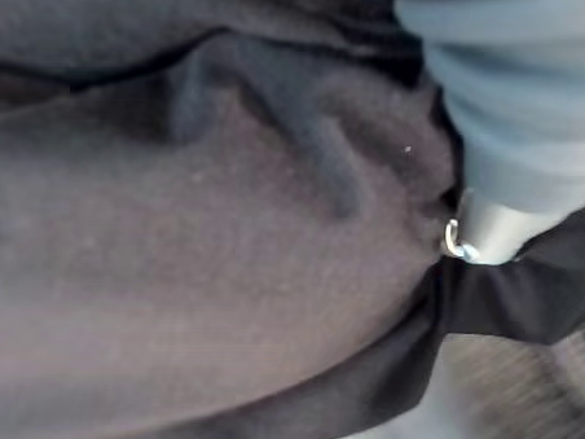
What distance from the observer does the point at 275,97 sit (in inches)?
3.33

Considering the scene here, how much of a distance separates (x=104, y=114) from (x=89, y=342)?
0.176 feet

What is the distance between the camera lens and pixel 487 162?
7.5cm

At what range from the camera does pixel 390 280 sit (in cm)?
9.4

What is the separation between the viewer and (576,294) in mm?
113

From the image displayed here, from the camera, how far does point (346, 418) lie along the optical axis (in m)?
0.111

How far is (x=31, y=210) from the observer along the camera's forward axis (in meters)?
0.095

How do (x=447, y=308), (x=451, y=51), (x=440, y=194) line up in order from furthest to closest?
(x=447, y=308) → (x=440, y=194) → (x=451, y=51)

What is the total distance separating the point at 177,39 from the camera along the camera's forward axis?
88 millimetres

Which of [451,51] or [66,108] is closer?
[451,51]

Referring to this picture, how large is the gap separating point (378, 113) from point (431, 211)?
0.027m

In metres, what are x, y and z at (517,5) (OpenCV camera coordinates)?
(0.031, -0.029, 0.053)

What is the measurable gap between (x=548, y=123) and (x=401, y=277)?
48 mm

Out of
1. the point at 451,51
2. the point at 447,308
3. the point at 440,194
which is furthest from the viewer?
the point at 447,308

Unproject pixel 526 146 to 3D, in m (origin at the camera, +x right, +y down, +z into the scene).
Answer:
(0.040, -0.012, 0.066)

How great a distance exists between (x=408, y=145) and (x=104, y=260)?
76 mm

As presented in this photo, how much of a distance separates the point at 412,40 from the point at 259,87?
3.2cm

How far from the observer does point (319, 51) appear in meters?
0.082

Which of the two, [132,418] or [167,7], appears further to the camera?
[132,418]

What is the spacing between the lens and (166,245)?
0.094 meters

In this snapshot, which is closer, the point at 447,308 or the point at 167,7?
the point at 167,7

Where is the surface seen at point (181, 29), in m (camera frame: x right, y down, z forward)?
(-0.022, -0.039, 0.086)

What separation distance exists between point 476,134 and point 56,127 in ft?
0.299
